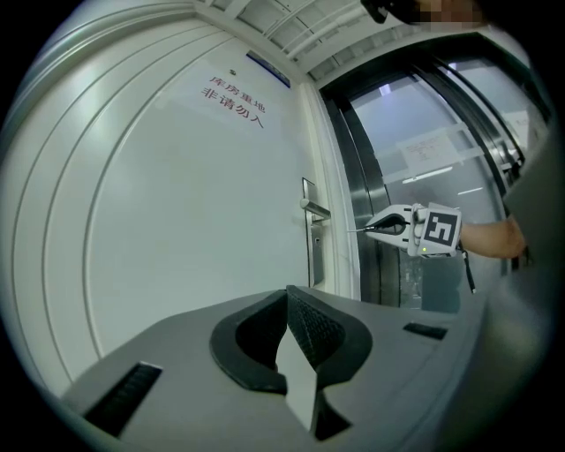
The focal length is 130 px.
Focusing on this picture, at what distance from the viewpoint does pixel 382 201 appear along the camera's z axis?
2.150 ft

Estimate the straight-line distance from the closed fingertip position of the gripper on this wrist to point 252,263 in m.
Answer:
0.147

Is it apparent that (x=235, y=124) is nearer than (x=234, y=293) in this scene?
No

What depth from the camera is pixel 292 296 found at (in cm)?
9.4

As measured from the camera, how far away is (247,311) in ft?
0.229

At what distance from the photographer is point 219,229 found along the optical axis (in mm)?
208

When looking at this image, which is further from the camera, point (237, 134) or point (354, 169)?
point (354, 169)

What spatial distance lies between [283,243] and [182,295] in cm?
22.1

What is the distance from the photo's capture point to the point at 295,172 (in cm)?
39.3

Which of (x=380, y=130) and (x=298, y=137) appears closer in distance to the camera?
(x=298, y=137)

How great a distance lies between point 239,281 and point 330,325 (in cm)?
19.0

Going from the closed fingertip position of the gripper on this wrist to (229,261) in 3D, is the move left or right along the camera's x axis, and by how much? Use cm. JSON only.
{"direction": "left", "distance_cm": 10.1}

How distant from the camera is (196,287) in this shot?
16.4cm

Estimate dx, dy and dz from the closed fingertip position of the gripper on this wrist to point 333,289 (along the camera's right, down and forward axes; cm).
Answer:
(14.5, 15.1, 27.0)

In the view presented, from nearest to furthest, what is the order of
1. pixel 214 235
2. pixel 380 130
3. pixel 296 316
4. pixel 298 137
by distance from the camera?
1. pixel 296 316
2. pixel 214 235
3. pixel 298 137
4. pixel 380 130

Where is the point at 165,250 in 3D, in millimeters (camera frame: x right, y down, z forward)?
(-163, 36, 145)

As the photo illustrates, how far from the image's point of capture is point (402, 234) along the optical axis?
0.220 m

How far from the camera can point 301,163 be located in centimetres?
42.7

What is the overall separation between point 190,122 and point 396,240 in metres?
0.474

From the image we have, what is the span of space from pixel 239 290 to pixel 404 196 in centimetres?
86.5

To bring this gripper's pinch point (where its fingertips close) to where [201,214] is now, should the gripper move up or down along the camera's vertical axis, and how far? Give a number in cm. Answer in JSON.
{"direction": "up", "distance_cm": 6.8}

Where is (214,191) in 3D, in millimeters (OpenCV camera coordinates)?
(-120, -57, 212)

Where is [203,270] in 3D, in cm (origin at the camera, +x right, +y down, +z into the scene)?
(-12.2, 7.0, 17.7)

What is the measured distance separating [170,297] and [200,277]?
0.169 ft

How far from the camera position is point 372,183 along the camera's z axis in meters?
0.707

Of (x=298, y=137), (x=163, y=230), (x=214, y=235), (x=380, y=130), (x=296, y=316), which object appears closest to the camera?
(x=296, y=316)

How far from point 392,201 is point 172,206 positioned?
907 mm
